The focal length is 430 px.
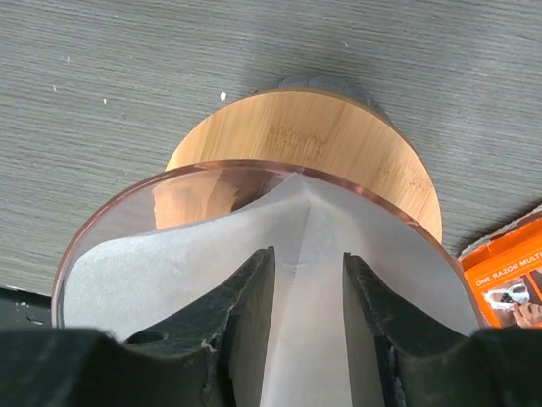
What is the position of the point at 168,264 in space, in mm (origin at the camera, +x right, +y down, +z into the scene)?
(-29, 17, 124)

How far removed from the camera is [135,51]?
0.274 metres

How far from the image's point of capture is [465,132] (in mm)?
247

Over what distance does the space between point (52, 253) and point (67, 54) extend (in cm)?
15.6

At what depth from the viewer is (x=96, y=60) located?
0.923 feet

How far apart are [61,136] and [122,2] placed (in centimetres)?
10.3

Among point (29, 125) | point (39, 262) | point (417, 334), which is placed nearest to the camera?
point (417, 334)

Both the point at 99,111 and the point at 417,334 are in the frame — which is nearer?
the point at 417,334

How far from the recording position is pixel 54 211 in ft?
1.100

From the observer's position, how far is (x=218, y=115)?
164 mm

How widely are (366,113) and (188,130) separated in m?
0.161

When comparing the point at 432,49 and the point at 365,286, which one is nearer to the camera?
the point at 365,286

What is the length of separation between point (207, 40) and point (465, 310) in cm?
21.7

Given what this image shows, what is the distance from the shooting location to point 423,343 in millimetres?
69

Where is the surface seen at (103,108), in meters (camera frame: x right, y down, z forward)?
(-0.109, -0.063, 0.294)

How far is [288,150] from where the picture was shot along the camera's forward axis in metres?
0.159

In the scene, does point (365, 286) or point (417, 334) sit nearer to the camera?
point (417, 334)

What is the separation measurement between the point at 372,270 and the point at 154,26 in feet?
0.697

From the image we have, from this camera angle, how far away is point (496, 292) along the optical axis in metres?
0.257

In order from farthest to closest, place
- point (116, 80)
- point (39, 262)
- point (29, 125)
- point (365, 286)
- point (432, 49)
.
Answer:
point (39, 262) → point (29, 125) → point (116, 80) → point (432, 49) → point (365, 286)

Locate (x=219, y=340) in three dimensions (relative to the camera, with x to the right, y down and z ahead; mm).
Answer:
(-9, 24, 74)

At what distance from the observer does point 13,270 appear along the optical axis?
0.368 meters

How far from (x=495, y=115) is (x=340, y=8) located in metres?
0.110
